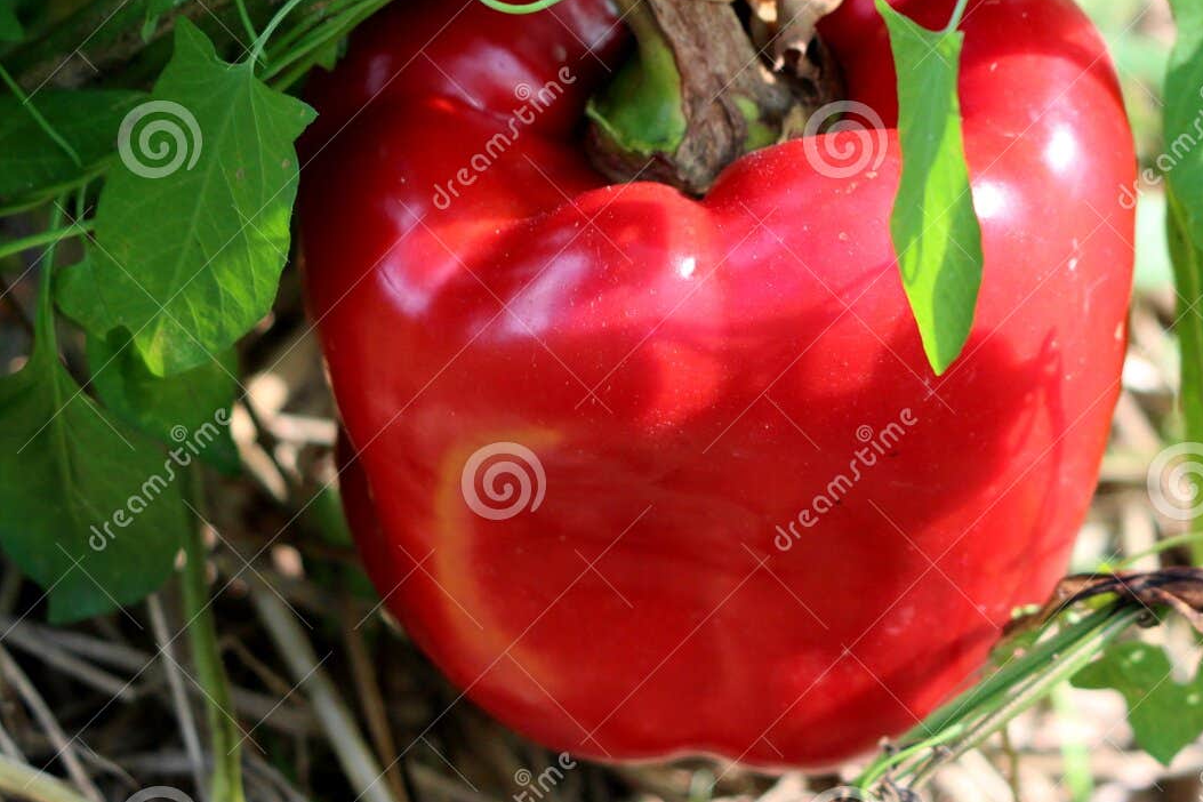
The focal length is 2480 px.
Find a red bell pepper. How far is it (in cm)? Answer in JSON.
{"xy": [711, 374], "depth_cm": 26.6}
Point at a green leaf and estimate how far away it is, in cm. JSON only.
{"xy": [933, 189], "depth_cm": 22.5}
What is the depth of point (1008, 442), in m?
0.274
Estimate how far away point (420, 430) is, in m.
0.272
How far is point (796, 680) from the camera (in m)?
0.285
